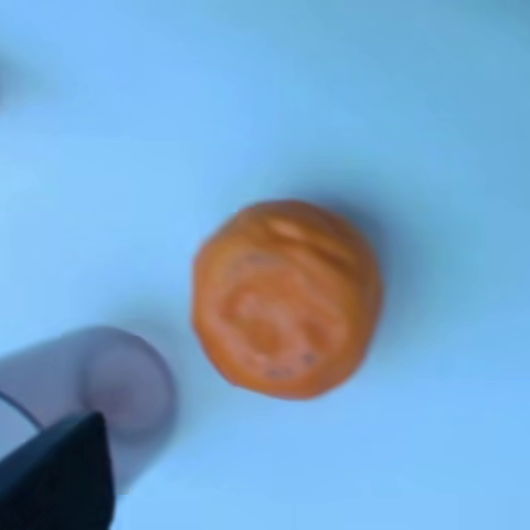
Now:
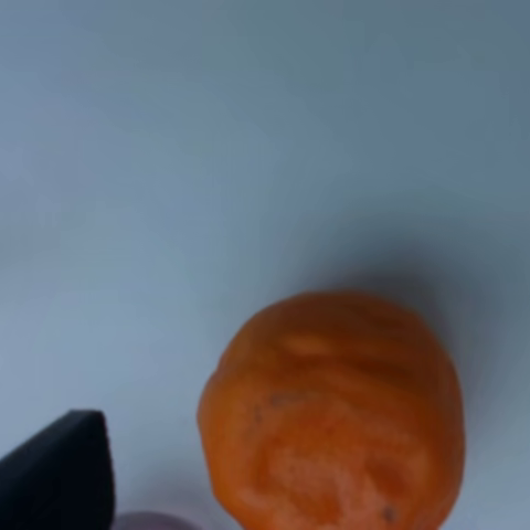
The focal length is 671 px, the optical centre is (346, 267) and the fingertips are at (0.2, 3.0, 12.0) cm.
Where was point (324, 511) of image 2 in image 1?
[264, 345]
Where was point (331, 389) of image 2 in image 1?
[295, 263]
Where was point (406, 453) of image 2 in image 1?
[333, 321]
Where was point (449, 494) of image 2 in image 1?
[354, 362]
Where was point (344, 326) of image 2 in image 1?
[316, 225]
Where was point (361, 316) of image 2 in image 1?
[330, 223]
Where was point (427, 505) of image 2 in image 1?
[337, 362]
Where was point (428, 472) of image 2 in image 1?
[344, 340]
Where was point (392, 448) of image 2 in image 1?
[324, 315]
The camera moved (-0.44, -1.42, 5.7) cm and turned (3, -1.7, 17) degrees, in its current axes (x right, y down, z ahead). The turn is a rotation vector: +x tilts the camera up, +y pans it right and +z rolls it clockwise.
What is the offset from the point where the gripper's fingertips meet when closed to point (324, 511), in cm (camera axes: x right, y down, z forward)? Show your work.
Same point in image 1: (264, 345)
Lens distortion: small
With the camera's turn undone = (264, 345) rotated by (-3, 1.7, -17) degrees = (315, 398)
Disparity in y = 398 - 511 = -113 px
Pixels from centre = 398 - 267 = 131 px
Depth = (focal length * move down - pixels from centre * move ahead) / disparity = (671 * (-1.42) - 131 * 5.7) / (-113) = (-952.82 - 746.7) / (-113) = -1699.52 / (-113) = 15.0 cm
Right of the camera = (x - centre x) * depth / focal length = (324 - 346) * 15.0 / 671 = -0.5 cm
Down from the camera = (y - centre y) * depth / focal length = (511 - 267) * 15.0 / 671 = 5.5 cm
From the fingertips = (right, down, depth) - fingertips = (-0.5, 5.5, 15.0) - (0.2, 3.0, 12.0) = (-0.7, 2.5, 3.0) cm
Would the fingertips close on that exact spot? no
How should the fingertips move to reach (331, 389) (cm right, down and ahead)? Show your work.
Same point in image 1: (295, 263)
Lens distortion: small
With the camera's turn undone = (295, 263) rotated by (-3, 1.7, -17) degrees = (321, 310)
Disparity in y = 310 - 389 = -79 px
Pixels from centre = 310 - 267 = 43 px
Depth = (focal length * move down - pixels from centre * move ahead) / disparity = (671 * (-1.42) - 43 * 5.7) / (-79) = (-952.82 - 245.1) / (-79) = -1197.92 / (-79) = 15.2 cm
Right of the camera = (x - centre x) * depth / focal length = (331 - 346) * 15.2 / 671 = -0.3 cm
Down from the camera = (y - centre y) * depth / focal length = (389 - 267) * 15.2 / 671 = 2.8 cm
From the fingertips = (right, down, depth) - fingertips = (-0.3, 2.8, 15.2) - (0.2, 3.0, 12.0) = (-0.5, -0.2, 3.2) cm
Would the fingertips close on that exact spot? no
